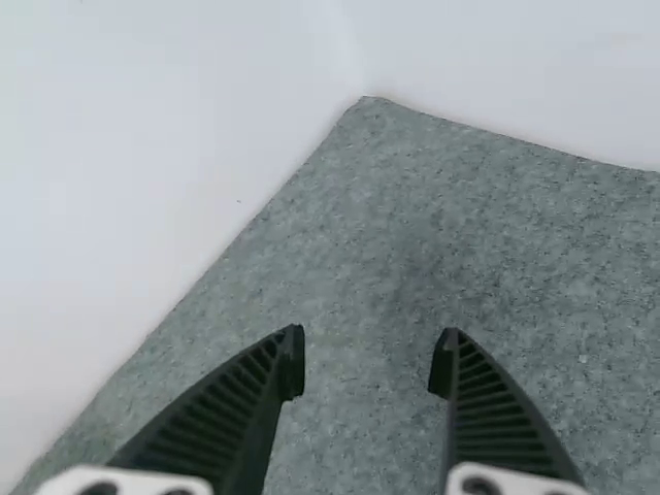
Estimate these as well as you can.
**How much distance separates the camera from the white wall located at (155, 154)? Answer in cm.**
Roughly 38 centimetres.

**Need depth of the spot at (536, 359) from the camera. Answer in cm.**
Estimated at 32 centimetres.

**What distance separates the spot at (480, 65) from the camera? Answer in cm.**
Around 39 centimetres.

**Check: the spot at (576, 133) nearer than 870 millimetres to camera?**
yes

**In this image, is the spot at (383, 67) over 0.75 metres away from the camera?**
no

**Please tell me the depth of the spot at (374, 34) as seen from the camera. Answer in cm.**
About 44 centimetres from the camera.

